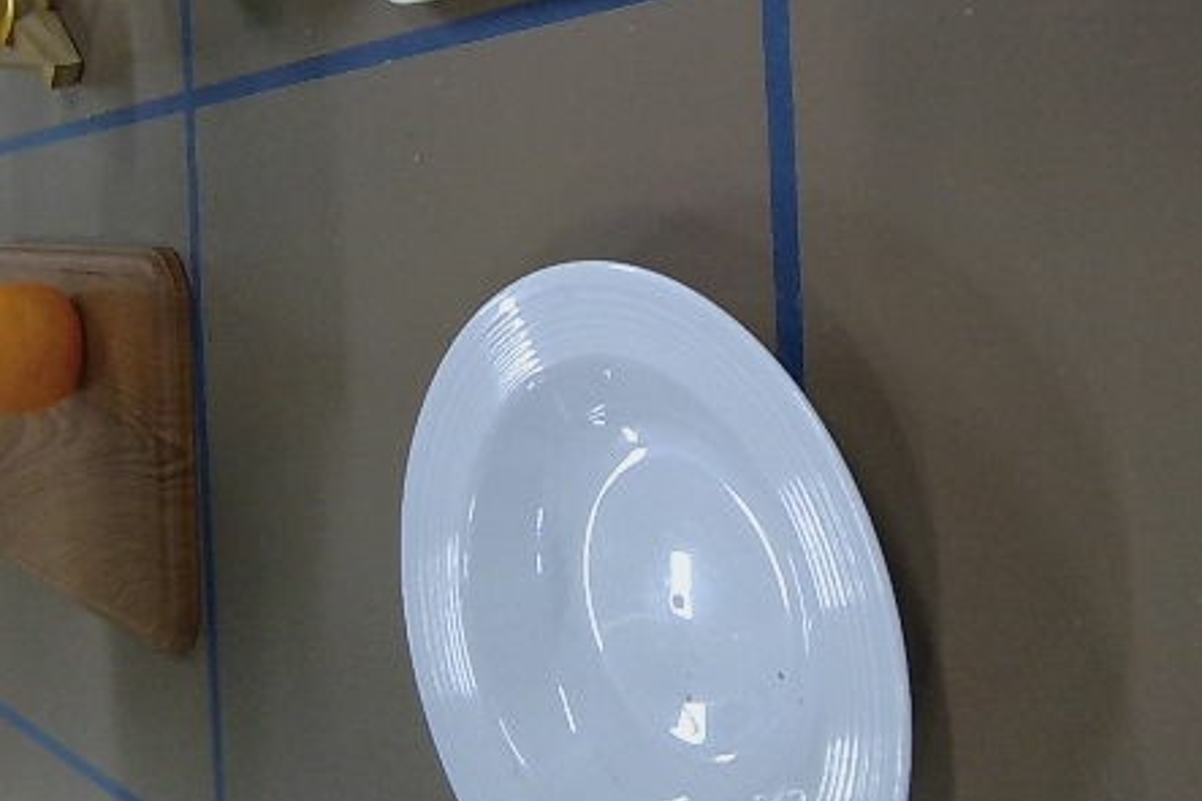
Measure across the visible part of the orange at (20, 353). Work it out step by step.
Real size ≈ 7.2 cm
Opposite edges: (20, 283), (20, 411)
Apparent size = 411 − 283 = 128 px
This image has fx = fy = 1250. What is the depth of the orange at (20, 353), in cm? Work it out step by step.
Depth = focal length × real size ÷ apparent size = 1250 × 7.2 ÷ 128 = 70.3 cm
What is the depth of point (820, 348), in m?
0.361
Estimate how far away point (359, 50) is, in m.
0.530
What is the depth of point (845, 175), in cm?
35.3
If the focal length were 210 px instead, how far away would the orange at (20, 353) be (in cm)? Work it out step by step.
Depth = focal length × real size ÷ apparent size = 210 × 7.2 ÷ 128 = 11.8 cm
